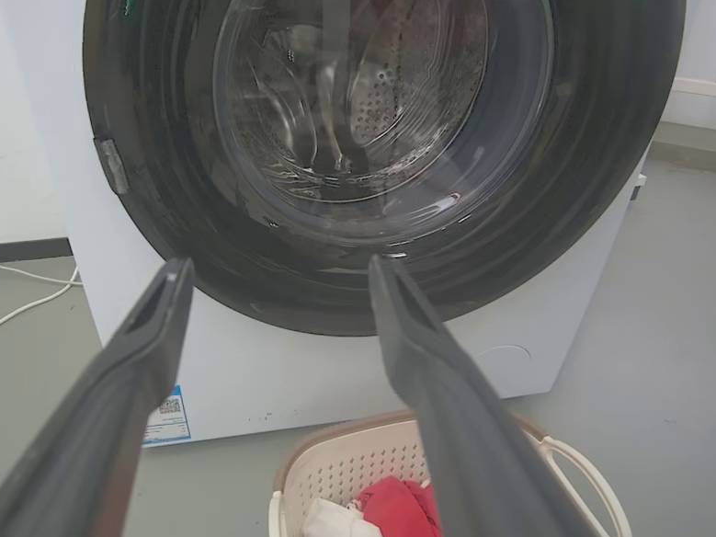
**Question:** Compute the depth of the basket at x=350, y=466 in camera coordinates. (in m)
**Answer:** 0.556

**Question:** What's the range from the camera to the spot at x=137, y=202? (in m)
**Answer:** 0.371

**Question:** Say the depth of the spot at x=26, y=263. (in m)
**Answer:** 1.031

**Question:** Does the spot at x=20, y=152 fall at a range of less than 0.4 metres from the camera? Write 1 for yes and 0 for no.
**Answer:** 0

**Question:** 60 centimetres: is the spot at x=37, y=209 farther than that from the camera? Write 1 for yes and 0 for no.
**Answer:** 1

